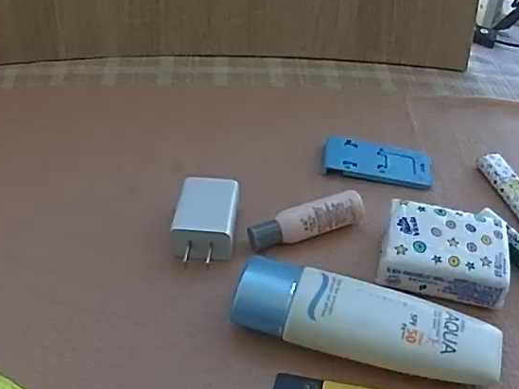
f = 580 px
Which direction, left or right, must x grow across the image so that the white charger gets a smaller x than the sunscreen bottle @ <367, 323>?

right

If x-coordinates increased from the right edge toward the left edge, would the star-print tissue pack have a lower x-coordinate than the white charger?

yes

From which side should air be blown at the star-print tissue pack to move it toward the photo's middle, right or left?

right

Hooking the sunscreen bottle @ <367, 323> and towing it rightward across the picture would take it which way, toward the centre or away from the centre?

away from the centre

